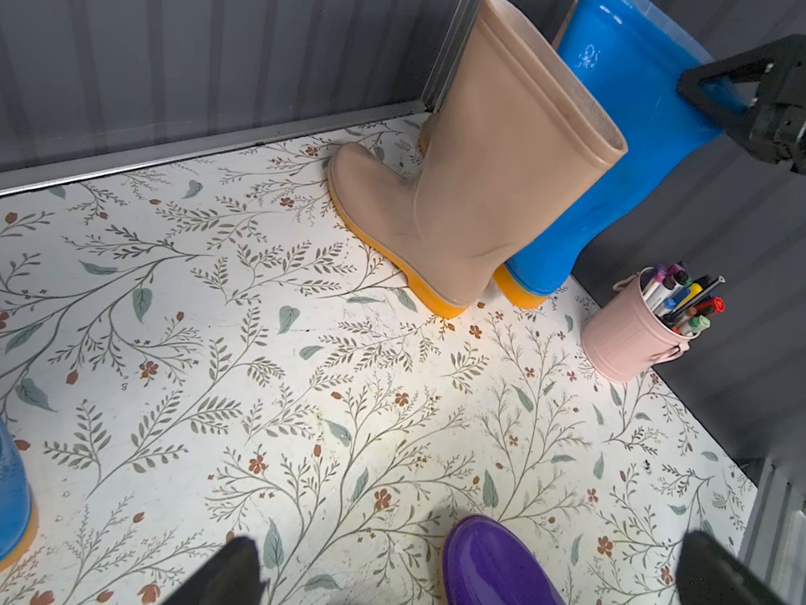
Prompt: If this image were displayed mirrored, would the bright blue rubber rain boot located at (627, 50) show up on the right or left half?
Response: left

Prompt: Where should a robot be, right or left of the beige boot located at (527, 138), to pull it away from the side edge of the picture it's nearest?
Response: left

